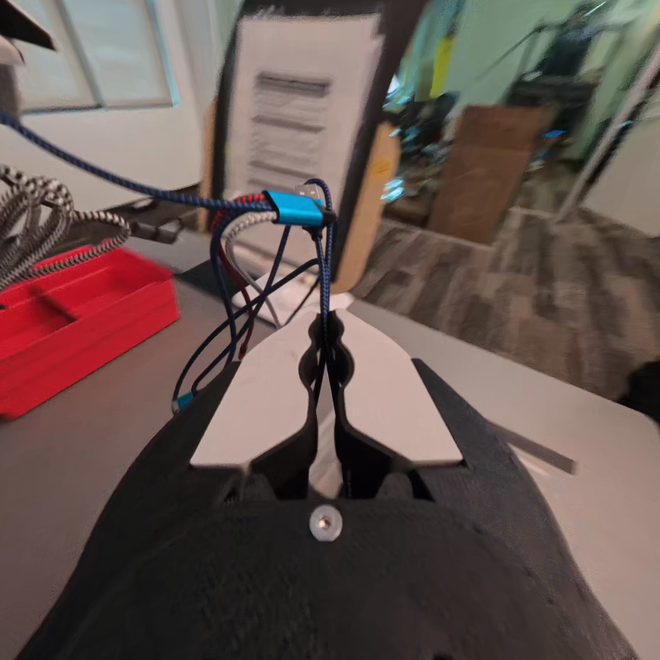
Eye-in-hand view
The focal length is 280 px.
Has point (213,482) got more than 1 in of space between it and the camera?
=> Yes.
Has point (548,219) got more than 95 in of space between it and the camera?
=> Yes.
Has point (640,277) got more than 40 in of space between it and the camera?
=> Yes.
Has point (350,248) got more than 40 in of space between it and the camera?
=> No.
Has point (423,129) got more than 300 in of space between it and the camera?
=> No.
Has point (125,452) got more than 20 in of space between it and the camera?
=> No.
